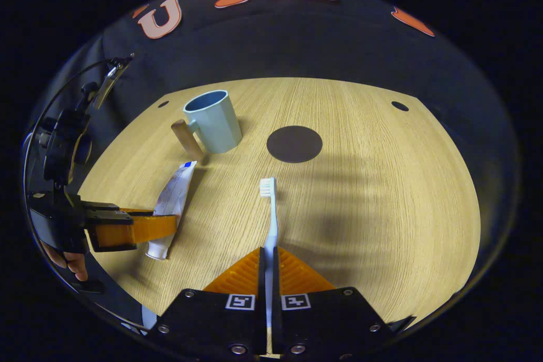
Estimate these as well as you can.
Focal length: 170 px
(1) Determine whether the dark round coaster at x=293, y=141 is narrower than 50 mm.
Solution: No.
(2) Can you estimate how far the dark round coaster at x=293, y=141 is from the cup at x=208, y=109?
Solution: 132 mm.
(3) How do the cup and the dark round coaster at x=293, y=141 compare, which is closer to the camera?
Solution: The cup.
